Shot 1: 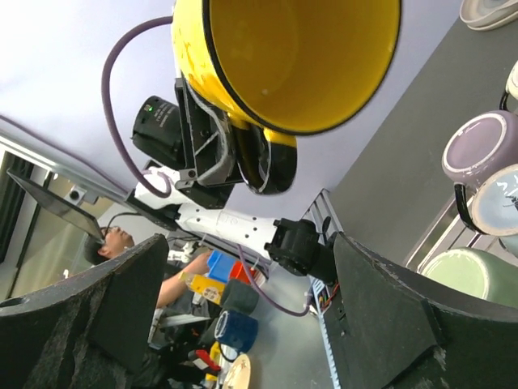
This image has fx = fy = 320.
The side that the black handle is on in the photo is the right.
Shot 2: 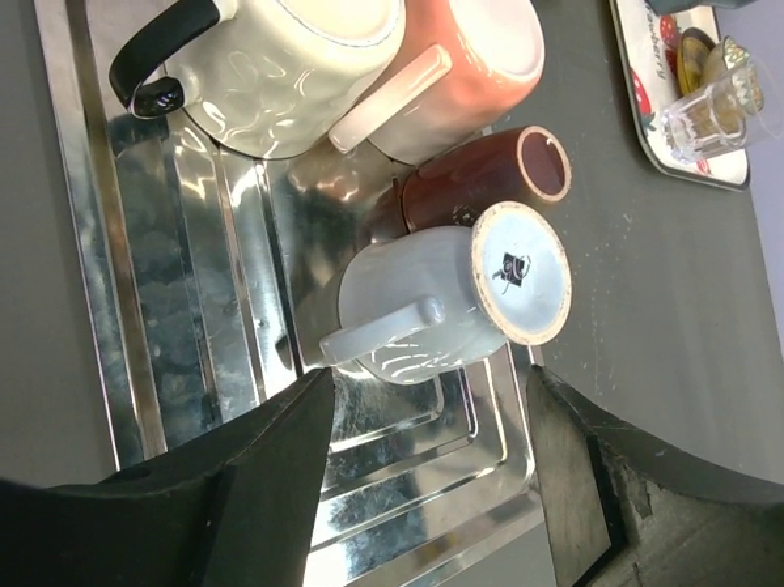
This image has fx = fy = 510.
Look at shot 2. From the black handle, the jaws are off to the right as seen in the photo.
